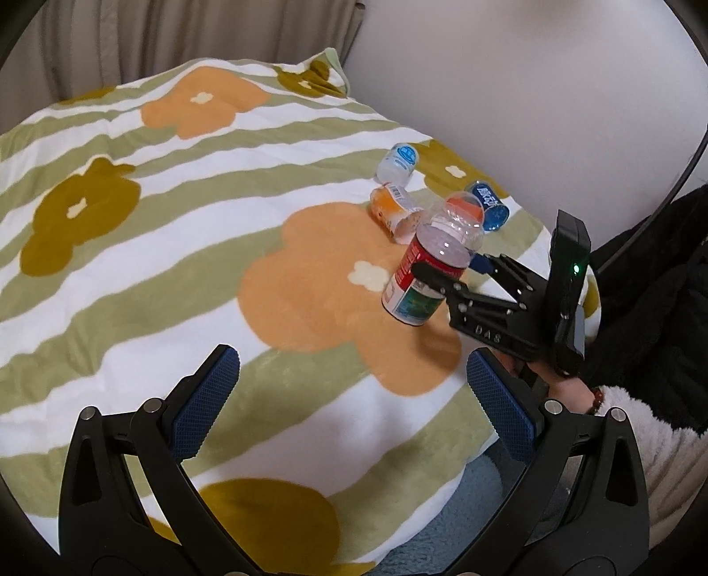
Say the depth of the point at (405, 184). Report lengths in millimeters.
That's 474 millimeters.
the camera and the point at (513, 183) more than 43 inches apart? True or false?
False
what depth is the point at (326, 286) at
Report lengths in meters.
It's roughly 0.295 meters from the lens.
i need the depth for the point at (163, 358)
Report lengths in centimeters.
Roughly 20.1 centimeters from the viewpoint.
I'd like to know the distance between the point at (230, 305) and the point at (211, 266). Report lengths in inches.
~2.2 inches
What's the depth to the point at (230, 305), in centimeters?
Around 25.3 centimeters.
